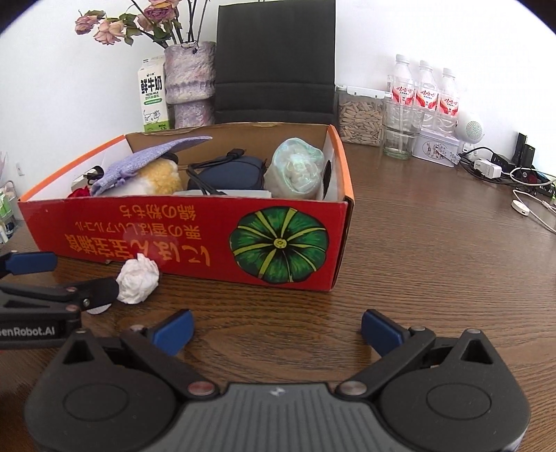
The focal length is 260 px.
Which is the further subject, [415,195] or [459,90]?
[459,90]

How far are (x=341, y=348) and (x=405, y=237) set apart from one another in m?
0.143

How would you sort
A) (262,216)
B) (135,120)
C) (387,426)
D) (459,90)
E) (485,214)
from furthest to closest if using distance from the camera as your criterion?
(135,120) > (459,90) > (485,214) > (262,216) > (387,426)

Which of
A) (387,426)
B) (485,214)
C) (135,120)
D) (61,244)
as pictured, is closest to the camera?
(387,426)

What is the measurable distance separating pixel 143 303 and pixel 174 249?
0.047m

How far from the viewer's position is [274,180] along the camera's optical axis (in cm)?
25.0

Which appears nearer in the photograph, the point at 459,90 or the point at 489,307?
the point at 489,307

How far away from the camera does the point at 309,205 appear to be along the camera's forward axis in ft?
0.441

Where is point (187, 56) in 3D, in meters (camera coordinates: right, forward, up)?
(-0.199, 0.417, 0.423)

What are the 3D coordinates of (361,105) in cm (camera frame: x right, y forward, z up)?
(16.8, 44.3, 29.5)

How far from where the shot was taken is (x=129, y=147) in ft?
1.140

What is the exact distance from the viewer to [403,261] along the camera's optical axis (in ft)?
0.666

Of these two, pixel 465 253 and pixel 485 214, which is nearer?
pixel 465 253

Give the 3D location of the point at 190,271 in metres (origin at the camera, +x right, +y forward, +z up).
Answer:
(-0.064, 0.181, -0.015)

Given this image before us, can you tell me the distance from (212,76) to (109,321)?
1.822 feet

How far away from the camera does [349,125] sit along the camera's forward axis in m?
0.480

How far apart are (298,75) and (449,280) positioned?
457 millimetres

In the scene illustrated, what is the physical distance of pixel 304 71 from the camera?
41.8 centimetres

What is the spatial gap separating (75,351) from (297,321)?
0.415 feet

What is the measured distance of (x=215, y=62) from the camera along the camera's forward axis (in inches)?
16.96

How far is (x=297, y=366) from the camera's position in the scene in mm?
134

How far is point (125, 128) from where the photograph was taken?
661 mm

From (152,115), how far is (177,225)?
0.568m
